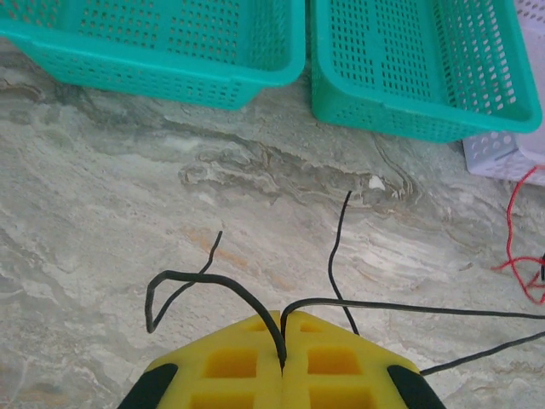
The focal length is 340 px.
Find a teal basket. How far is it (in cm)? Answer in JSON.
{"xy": [146, 57], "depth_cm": 24.7}
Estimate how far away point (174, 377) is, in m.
0.060
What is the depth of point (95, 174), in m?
0.314
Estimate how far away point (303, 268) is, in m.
0.342
